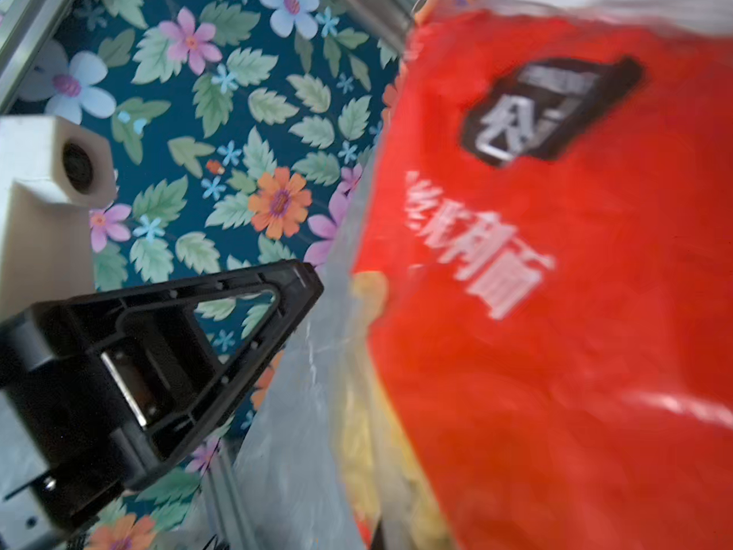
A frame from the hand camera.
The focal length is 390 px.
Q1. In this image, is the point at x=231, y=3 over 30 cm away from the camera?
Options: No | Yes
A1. Yes

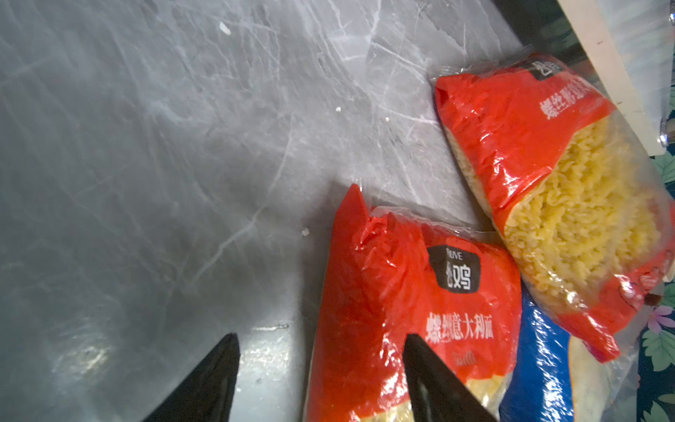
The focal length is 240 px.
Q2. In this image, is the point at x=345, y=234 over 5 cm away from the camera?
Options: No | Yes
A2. Yes

